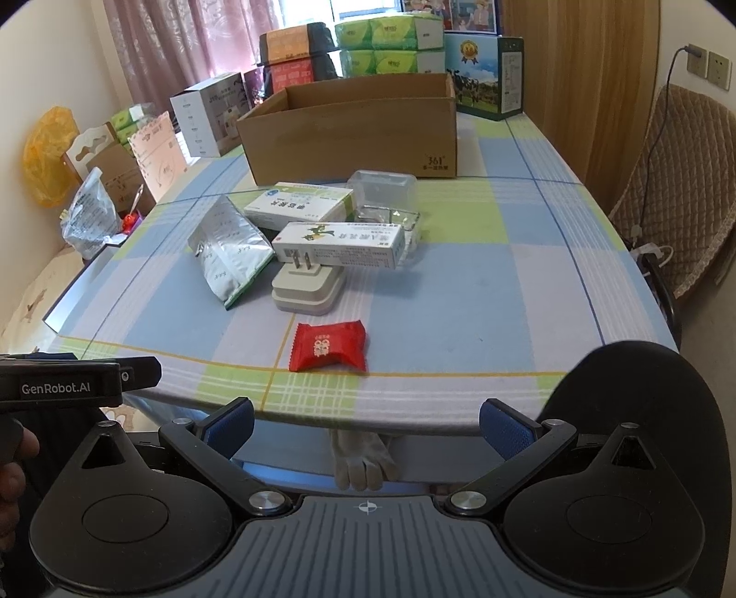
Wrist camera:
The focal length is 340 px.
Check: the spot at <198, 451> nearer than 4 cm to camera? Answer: nope
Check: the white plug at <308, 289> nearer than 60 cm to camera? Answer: yep
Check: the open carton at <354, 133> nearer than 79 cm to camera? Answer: yep
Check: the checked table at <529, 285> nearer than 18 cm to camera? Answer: nope
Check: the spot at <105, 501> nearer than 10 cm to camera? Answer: yep
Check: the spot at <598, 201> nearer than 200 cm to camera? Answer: yep
